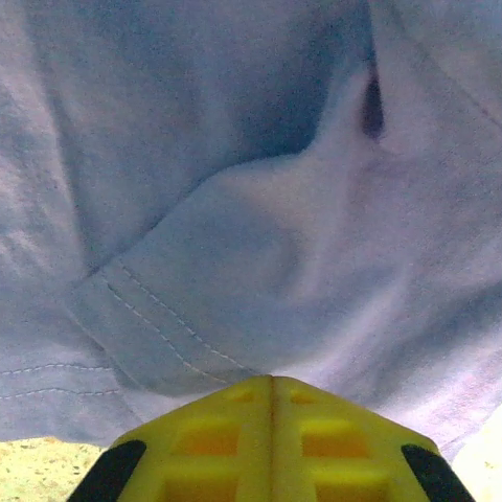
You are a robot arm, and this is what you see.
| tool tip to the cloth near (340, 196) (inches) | 2 |
